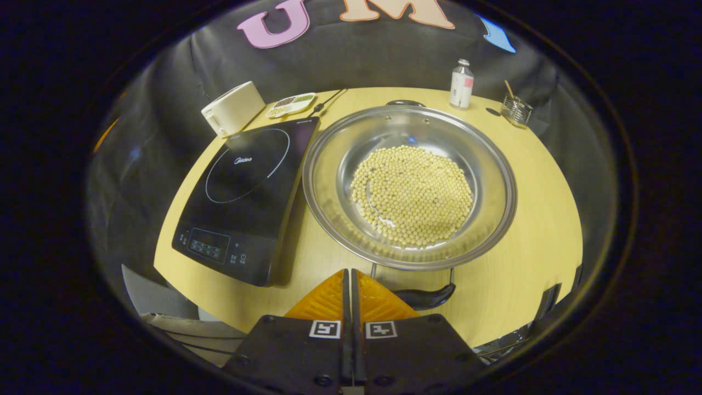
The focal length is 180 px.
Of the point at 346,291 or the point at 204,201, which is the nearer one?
the point at 346,291

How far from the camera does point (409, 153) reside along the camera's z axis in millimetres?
283

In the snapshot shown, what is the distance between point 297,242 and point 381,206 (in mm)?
133

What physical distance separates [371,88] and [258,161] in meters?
0.523

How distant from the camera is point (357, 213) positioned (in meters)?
0.238

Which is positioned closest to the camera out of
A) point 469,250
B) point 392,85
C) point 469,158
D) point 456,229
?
point 469,250

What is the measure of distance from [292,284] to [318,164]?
186 millimetres

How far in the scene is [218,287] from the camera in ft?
0.676

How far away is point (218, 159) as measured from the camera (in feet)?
0.950

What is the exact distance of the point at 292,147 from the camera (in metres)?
0.275

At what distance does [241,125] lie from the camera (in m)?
0.451

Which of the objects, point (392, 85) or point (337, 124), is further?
point (392, 85)

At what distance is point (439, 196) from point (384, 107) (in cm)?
19.0

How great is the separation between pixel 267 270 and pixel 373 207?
16.4cm

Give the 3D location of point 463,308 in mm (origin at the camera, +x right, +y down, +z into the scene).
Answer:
(140, 152, 148)

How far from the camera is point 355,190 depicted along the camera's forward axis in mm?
260

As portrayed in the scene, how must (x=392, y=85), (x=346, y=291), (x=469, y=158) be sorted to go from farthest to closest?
(x=392, y=85)
(x=469, y=158)
(x=346, y=291)

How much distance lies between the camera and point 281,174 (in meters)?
0.241

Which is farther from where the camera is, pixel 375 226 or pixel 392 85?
pixel 392 85

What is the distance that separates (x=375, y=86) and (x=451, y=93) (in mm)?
281

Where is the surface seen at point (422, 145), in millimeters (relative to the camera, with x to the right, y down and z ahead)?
(128, -116, 284)

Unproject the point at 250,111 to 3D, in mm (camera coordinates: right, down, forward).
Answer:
(-363, -370, 477)

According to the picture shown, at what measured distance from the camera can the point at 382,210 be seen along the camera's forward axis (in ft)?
0.782
